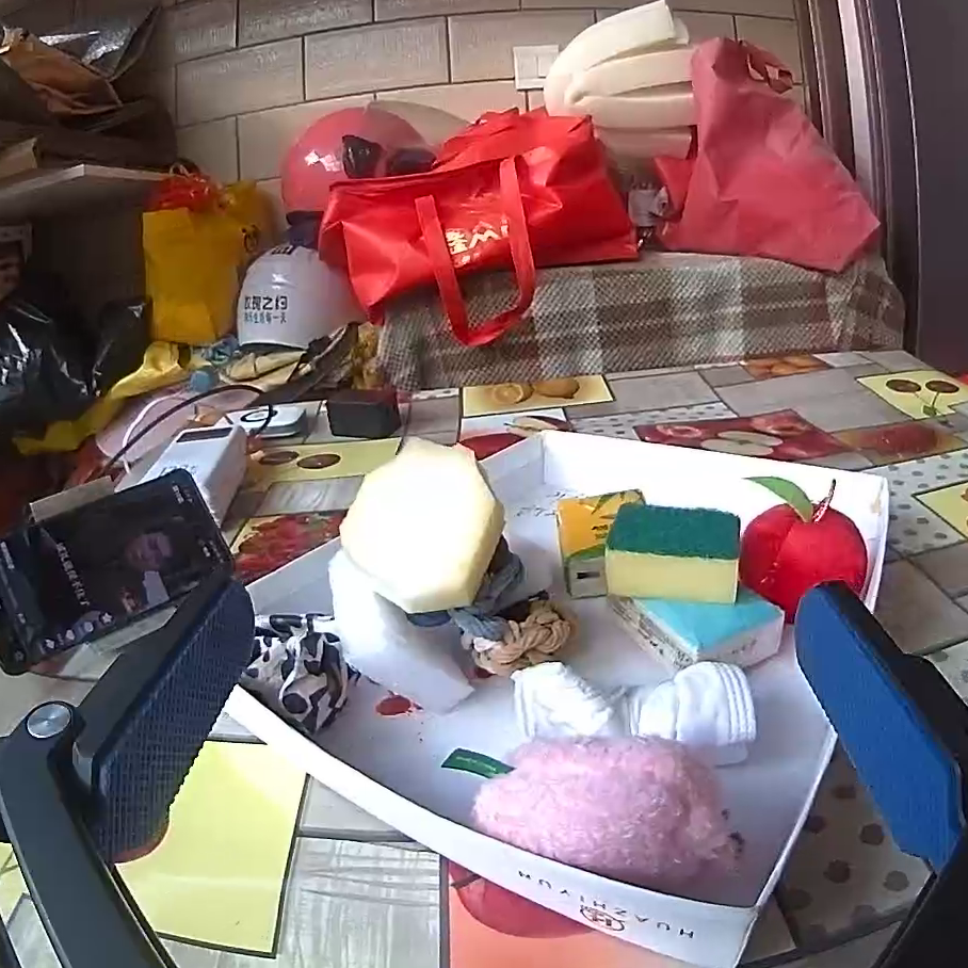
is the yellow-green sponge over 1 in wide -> Yes.
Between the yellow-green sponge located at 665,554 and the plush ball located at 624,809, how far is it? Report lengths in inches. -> Approximately 5.4 in.
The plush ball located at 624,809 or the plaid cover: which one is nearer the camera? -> The plush ball.
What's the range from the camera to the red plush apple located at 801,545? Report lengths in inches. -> Approximately 11.0 in.
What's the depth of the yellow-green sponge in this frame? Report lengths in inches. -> Approximately 10.5 in.
